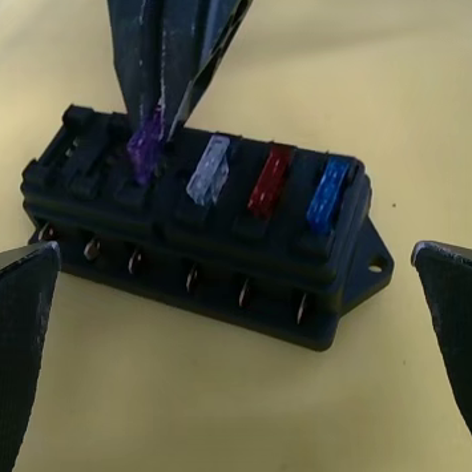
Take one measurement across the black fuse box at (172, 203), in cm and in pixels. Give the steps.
Physical size ~ 10.6 cm
Edges: (34, 160), (392, 272)
Size in the image = sqrt((392 - 34)**2 + (272 - 160)**2) = 375 px
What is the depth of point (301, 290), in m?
0.131
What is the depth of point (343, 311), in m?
0.142
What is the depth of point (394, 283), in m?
0.149
